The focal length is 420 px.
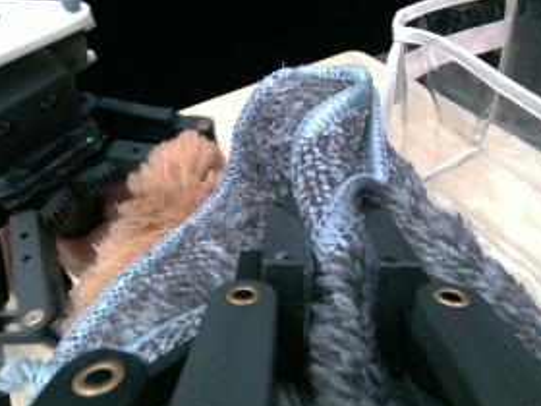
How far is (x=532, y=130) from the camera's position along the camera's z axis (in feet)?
1.632

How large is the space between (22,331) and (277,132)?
0.354 feet

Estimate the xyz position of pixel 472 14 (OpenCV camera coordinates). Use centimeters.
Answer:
(18.5, -17.3, 37.6)

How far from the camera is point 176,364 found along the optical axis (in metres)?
0.066

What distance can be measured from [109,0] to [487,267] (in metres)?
1.138

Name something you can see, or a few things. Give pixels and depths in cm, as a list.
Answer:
- plush toy [163,198]: 17.2 cm

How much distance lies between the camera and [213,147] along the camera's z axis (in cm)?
18.8

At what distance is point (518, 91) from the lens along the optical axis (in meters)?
0.240

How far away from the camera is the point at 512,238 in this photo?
408mm

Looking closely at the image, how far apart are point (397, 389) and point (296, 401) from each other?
1.9 cm

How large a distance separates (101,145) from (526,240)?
0.398 metres

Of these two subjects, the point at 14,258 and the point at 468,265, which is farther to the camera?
the point at 14,258

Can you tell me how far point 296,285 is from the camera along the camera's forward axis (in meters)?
0.074

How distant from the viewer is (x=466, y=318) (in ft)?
0.205

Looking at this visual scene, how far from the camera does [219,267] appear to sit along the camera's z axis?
10.0 cm

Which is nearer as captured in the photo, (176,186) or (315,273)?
(315,273)

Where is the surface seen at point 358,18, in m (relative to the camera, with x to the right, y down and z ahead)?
(0.289, -0.608, 1.363)

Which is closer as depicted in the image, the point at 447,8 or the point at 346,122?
the point at 346,122
